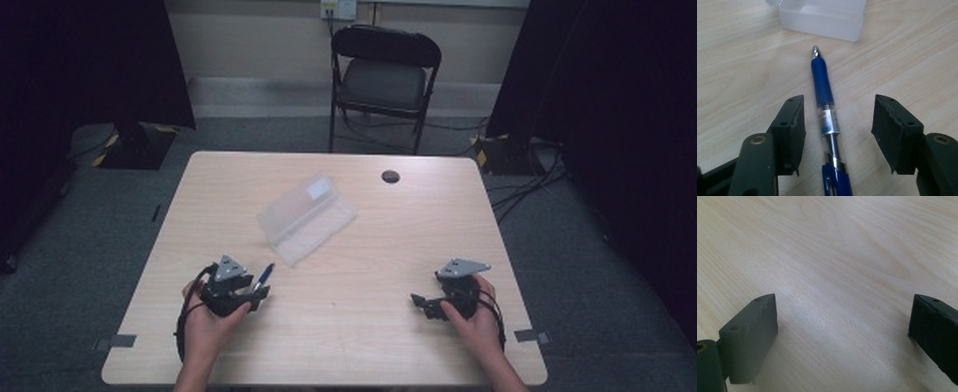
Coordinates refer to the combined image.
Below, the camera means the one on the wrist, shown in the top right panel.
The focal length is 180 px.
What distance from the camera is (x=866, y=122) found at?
123mm

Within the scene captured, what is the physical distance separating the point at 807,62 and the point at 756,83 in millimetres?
43

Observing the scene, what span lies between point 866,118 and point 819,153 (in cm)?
4.0

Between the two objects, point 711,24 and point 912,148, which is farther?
point 711,24

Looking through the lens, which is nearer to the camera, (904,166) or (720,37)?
(904,166)

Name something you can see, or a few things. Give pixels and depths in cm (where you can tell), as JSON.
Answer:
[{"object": "clear plastic box", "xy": [823, 16]}, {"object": "blue pen", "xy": [825, 101], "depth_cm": 11.8}]

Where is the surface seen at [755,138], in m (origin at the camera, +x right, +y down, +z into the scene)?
(-0.027, 0.015, 0.066)

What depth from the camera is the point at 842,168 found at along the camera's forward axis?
0.336ft

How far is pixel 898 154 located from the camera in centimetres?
7.2

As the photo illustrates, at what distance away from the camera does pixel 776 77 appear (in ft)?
0.44

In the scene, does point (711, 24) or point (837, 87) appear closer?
point (837, 87)

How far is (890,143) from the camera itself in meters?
0.08

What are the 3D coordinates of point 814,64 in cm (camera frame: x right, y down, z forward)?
(-1.0, -2.6, 13.6)

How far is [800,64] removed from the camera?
0.467 feet

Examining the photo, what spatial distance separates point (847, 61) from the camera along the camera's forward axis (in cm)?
14.8

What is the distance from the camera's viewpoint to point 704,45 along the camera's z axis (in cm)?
14.5

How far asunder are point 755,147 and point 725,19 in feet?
0.50
